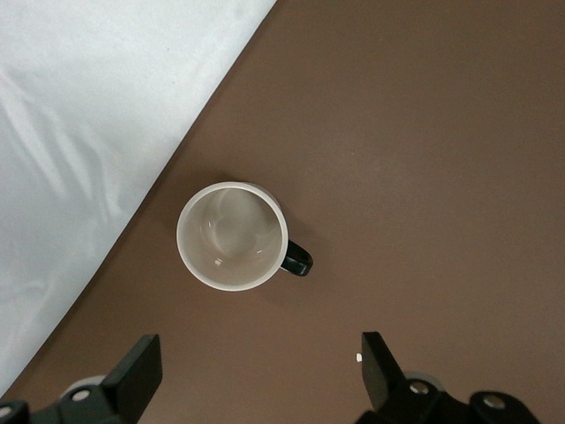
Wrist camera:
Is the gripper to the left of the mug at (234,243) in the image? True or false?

False

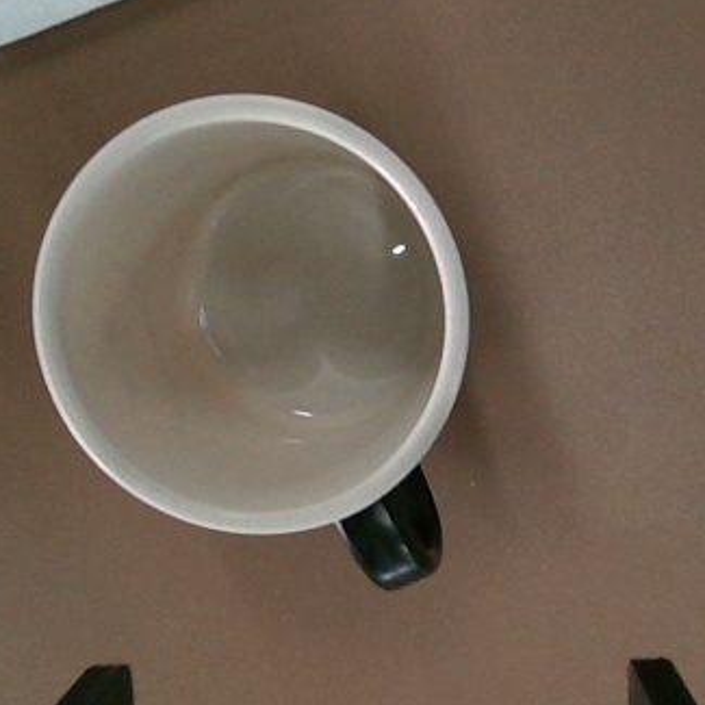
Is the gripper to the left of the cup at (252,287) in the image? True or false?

False

